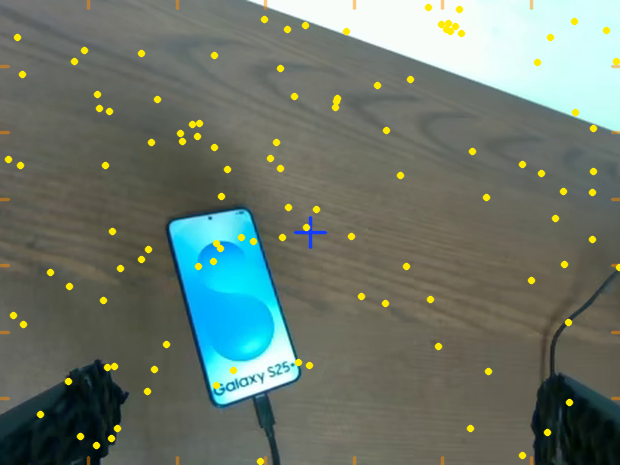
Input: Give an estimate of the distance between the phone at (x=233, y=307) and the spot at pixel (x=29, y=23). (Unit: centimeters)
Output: 31.4 centimeters.
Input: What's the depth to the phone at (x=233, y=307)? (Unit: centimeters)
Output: 37.6 centimeters.
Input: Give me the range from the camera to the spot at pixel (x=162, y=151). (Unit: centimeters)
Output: 41.8 centimeters.
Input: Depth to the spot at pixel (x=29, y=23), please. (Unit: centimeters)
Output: 41.9 centimeters.
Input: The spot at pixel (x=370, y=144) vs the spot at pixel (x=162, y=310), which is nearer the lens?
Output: The spot at pixel (x=162, y=310).
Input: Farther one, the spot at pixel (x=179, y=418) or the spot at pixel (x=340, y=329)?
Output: The spot at pixel (x=340, y=329).
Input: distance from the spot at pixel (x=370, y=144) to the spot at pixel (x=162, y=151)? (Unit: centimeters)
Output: 22.1 centimeters.
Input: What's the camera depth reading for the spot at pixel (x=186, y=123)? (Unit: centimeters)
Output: 43.8 centimeters.
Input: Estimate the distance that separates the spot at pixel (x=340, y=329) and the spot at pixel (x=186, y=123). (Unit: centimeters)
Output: 23.8 centimeters.
